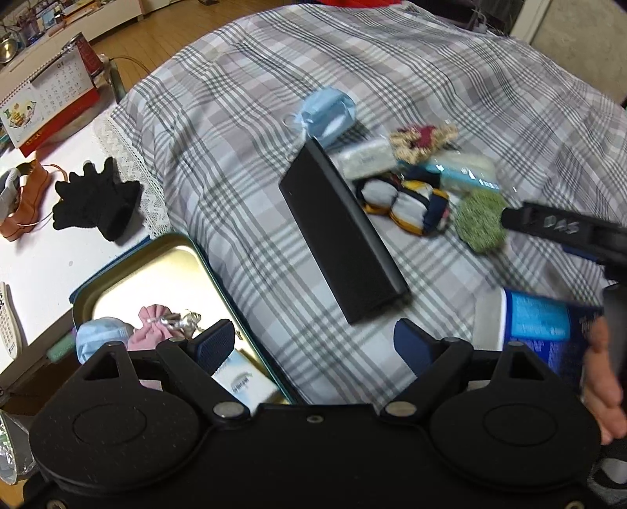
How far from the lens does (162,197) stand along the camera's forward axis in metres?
0.381

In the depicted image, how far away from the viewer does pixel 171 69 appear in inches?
15.66

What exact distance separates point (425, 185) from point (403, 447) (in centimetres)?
25.6

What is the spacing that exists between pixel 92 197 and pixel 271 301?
13.95 inches

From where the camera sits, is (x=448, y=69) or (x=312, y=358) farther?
(x=448, y=69)

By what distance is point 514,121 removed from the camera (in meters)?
0.377

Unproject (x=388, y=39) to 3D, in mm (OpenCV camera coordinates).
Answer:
(126, -381, 402)

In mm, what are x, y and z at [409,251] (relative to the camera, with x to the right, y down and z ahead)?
(90, -5, 277)

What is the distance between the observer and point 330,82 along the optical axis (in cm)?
35.8

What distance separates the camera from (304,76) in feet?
1.206

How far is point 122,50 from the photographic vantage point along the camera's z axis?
1.174 metres

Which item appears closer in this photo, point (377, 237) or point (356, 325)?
point (377, 237)

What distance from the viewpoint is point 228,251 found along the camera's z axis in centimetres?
30.4

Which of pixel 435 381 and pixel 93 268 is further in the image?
pixel 93 268

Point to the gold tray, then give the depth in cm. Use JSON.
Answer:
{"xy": [129, 274], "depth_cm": 32.7}

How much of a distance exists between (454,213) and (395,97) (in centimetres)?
18.6

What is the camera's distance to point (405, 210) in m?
0.260

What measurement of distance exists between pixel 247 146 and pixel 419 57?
314 millimetres
